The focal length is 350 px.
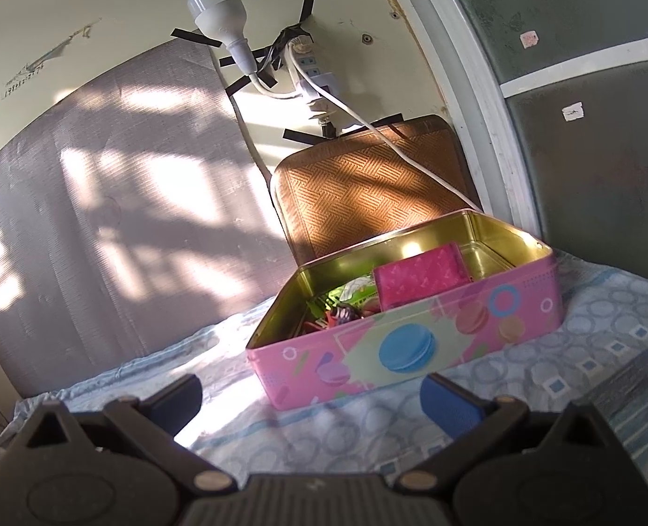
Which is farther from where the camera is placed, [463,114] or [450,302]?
[463,114]

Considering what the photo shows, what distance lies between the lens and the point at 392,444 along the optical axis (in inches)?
8.44

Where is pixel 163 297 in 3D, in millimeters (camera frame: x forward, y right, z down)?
(594, -293, 58)

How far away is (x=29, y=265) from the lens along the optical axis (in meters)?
0.538

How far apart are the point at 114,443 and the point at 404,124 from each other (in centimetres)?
62.7

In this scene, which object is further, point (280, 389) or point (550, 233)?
point (550, 233)

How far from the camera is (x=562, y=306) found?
261mm

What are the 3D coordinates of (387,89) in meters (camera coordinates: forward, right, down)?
(0.591, 0.118, -0.325)

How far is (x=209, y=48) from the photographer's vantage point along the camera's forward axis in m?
0.532

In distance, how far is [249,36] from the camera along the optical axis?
541 millimetres

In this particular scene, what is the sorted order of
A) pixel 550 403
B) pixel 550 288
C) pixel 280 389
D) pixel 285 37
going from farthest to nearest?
pixel 285 37 → pixel 280 389 → pixel 550 288 → pixel 550 403

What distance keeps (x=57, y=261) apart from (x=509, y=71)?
865 millimetres

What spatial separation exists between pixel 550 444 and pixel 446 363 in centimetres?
23.3

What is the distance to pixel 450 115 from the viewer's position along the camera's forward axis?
607 mm

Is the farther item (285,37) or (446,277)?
(285,37)

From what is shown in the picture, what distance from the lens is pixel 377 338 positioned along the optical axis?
0.920 ft

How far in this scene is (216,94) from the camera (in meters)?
0.547

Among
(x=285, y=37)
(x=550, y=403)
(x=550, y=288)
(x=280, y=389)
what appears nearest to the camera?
(x=550, y=403)

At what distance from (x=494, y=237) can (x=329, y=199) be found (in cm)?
27.3

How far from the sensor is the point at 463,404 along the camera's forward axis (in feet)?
0.305

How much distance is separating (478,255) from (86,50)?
0.822 meters

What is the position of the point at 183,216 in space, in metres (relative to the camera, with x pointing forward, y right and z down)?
(0.574, -0.242, -0.085)

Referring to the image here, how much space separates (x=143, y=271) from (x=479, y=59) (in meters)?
0.693
